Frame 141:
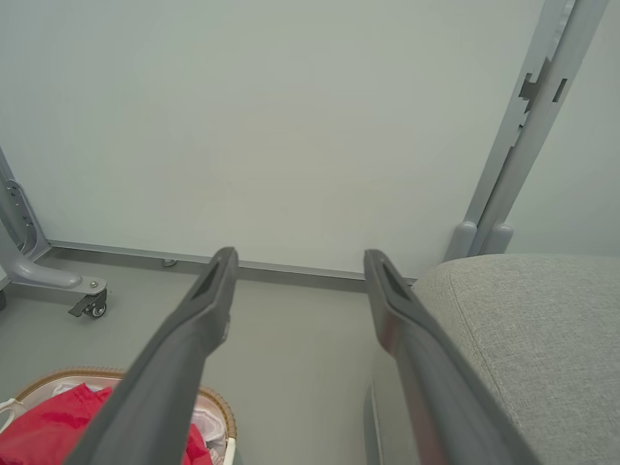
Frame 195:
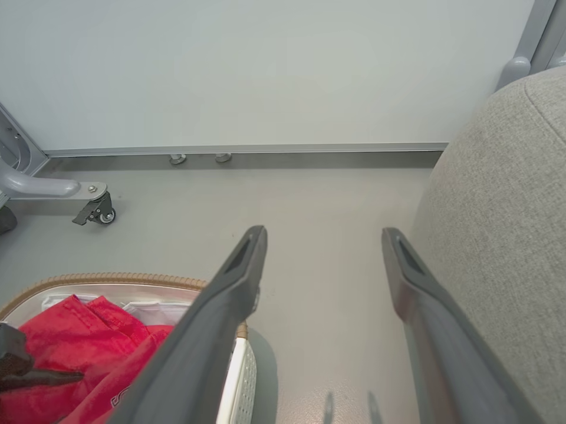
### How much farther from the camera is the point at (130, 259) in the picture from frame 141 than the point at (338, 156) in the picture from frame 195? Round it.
6 inches

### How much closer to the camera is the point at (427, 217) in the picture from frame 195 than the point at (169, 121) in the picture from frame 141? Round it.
11 inches

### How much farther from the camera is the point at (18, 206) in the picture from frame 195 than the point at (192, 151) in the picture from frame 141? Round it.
5 inches

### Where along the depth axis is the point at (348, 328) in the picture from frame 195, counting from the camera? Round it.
About 16 inches

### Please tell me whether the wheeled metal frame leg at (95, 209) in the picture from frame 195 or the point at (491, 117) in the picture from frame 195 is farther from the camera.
The wheeled metal frame leg at (95, 209) in the picture from frame 195

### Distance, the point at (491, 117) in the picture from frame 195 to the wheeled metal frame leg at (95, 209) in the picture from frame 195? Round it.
About 25 inches

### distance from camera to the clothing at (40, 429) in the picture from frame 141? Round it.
About 13 inches

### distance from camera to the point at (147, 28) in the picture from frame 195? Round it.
About 18 inches

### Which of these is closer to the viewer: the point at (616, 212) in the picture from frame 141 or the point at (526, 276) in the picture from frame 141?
The point at (526, 276) in the picture from frame 141

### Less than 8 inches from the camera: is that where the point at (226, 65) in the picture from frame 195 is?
No

